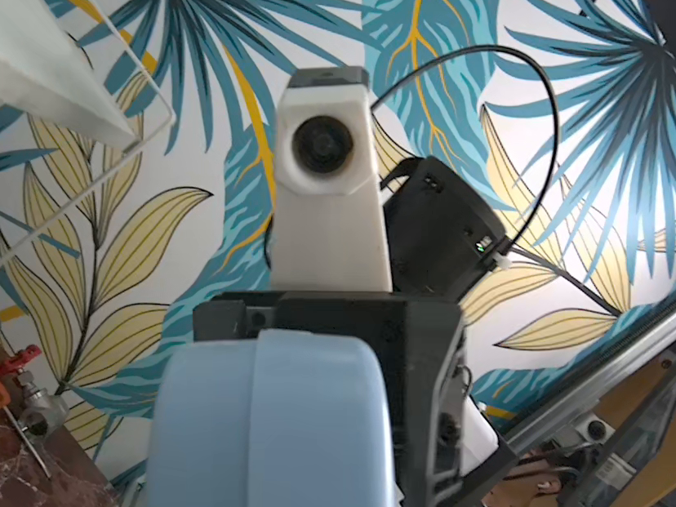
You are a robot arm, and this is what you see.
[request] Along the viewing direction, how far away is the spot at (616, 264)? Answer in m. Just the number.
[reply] 0.85
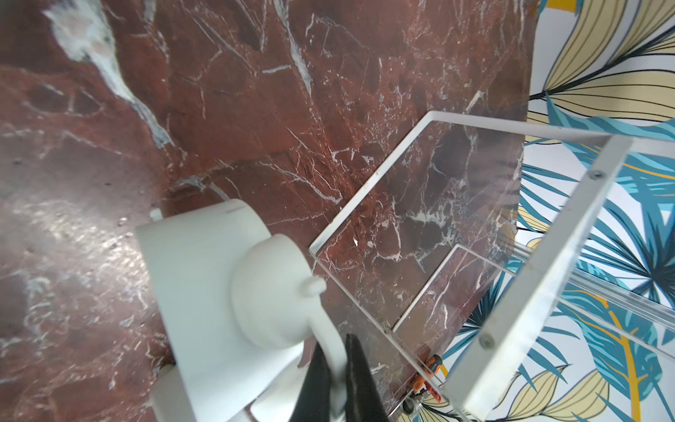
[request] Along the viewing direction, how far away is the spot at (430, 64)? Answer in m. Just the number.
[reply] 0.25
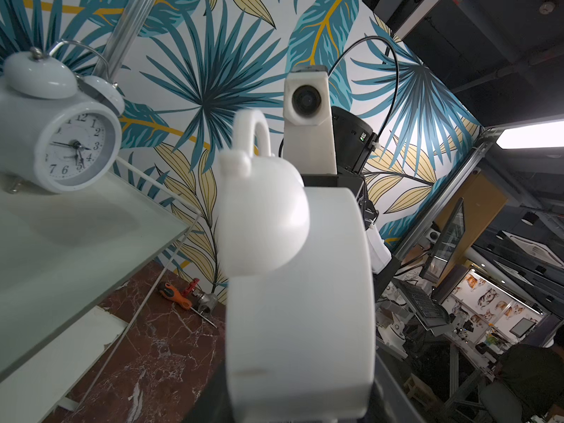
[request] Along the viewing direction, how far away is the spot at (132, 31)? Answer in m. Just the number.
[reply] 0.66
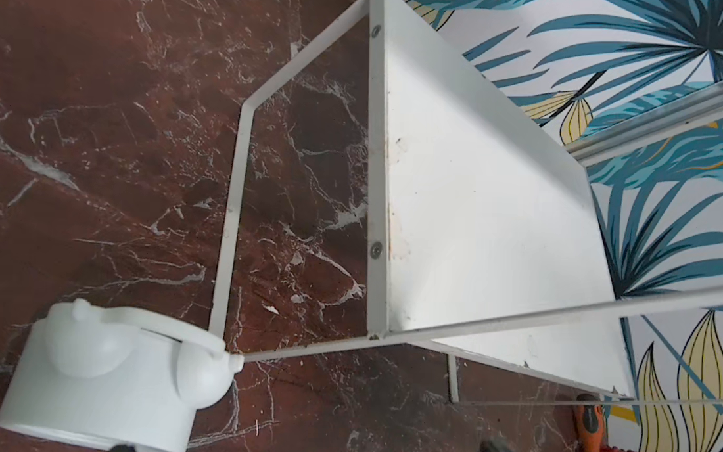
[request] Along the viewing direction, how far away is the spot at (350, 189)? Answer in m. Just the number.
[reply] 0.45
